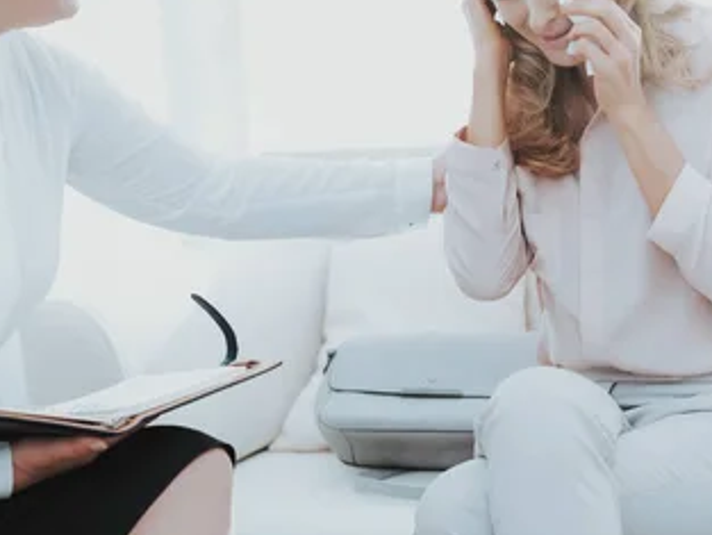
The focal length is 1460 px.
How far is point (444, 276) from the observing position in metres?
2.27

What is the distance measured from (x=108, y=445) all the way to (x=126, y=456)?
74 millimetres

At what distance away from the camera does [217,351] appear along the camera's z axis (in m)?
2.27

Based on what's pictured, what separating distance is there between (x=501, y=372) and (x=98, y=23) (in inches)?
59.5

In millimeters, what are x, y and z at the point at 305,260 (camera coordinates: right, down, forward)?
(-81, -11, 2397)

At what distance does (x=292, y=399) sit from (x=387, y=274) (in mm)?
247

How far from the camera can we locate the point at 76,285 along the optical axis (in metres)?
3.10

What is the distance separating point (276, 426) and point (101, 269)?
99cm

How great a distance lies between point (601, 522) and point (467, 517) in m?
0.18

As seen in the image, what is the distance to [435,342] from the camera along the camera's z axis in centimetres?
205

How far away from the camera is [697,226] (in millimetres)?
1602

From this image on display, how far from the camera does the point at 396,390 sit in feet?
6.64

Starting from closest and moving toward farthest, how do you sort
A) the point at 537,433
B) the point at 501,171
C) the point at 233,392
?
the point at 537,433
the point at 501,171
the point at 233,392

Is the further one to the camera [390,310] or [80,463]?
[390,310]

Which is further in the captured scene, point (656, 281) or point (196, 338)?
point (196, 338)

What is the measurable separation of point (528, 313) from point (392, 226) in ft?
1.04

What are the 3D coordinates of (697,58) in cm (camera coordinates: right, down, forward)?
(42, -26, 175)

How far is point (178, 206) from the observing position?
1.96 m

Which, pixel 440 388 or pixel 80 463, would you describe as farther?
pixel 440 388

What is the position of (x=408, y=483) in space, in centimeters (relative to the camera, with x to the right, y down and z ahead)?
(7, 29, 199)

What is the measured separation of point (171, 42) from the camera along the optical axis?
3037mm

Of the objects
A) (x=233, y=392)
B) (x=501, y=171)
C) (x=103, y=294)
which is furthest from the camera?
(x=103, y=294)

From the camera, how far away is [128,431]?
138 cm
